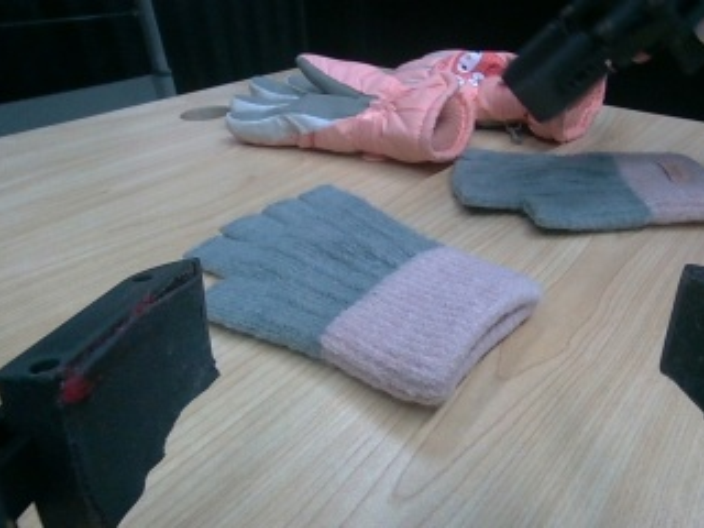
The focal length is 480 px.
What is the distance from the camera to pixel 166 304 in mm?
82

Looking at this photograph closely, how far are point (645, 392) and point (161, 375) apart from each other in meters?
0.158

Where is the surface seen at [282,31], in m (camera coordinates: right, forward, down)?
(-0.197, 1.392, -0.668)

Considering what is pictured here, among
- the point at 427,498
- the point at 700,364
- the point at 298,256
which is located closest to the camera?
the point at 700,364

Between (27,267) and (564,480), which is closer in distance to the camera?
(564,480)

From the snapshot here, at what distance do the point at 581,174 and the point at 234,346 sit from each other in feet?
0.745

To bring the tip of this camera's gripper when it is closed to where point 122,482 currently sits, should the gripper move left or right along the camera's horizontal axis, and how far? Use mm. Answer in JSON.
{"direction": "left", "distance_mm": 52}

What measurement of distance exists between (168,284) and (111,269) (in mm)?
187

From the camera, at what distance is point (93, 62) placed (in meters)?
1.464

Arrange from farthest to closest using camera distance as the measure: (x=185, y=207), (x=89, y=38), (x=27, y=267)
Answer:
(x=89, y=38)
(x=185, y=207)
(x=27, y=267)

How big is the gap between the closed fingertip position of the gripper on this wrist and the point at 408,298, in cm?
7.3

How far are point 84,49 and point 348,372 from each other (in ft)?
5.295

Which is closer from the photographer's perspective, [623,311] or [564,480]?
[564,480]

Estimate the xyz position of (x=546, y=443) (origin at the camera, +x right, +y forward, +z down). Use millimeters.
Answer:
(62, 146, 57)

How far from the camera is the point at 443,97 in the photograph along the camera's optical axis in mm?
316

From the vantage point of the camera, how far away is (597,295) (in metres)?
0.206

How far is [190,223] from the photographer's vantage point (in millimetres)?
285

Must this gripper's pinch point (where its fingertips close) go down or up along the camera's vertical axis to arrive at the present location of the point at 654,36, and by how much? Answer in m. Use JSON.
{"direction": "up", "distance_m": 0.108}

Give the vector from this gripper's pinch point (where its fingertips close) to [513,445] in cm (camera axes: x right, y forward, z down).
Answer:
(3.2, 3.5, 5.0)

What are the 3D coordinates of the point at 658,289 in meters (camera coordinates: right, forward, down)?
(0.140, 0.207, 0.012)

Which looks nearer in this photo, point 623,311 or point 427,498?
point 427,498

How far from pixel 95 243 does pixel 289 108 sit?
17.1 cm

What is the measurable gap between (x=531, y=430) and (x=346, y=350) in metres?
0.067

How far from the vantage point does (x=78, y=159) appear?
1.267ft

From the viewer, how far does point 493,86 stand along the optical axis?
1.210 ft

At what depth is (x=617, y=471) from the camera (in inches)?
5.38

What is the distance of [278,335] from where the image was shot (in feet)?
0.615
